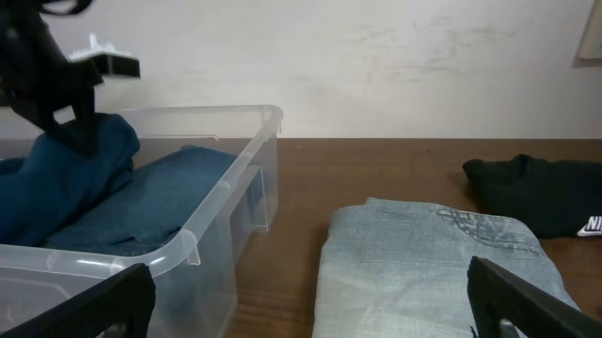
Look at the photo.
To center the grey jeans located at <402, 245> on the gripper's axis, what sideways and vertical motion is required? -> right by 0.092 m, then down by 0.106 m
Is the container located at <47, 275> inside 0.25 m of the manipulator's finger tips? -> yes
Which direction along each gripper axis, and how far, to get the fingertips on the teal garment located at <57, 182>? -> left by 0.266 m, then down by 0.082 m, then forward by 0.222 m
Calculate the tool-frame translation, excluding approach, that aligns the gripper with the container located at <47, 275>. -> left by 0.160 m, then down by 0.072 m
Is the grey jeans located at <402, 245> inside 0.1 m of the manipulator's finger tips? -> no
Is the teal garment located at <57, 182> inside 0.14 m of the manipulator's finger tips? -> no
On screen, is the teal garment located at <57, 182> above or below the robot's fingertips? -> above
